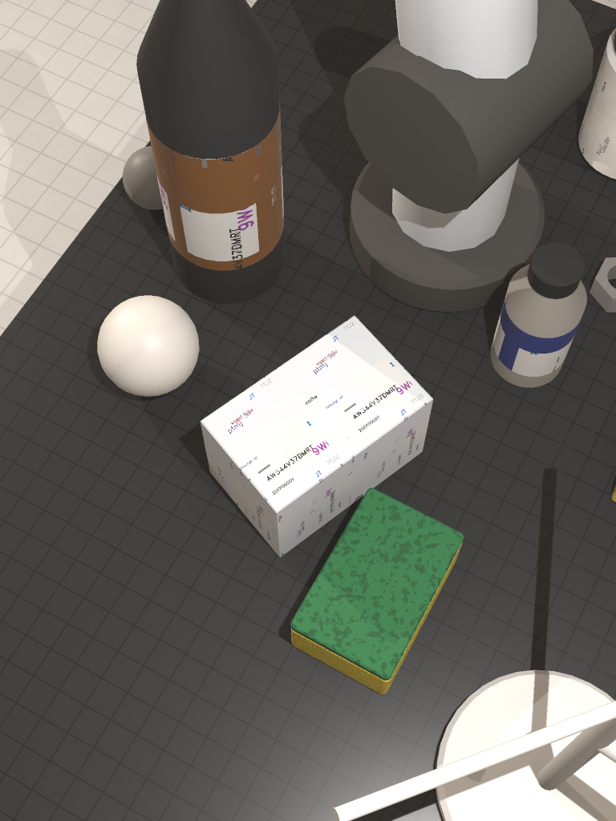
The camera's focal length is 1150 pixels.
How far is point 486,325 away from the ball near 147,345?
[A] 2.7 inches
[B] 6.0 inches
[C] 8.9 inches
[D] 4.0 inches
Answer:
C
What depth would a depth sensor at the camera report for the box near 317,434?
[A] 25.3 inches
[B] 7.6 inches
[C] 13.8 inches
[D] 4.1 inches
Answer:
A
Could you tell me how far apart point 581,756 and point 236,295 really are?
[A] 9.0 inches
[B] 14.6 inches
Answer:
B
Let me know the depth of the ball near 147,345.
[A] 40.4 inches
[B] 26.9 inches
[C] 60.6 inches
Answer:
B
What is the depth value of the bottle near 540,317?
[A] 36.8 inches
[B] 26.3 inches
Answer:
B
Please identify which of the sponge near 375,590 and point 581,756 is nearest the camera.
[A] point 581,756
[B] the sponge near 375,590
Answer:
A
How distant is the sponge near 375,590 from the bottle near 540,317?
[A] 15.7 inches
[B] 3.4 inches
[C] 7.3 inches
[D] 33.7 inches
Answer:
C
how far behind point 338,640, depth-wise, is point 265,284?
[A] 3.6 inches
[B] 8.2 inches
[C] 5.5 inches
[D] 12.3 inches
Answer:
C
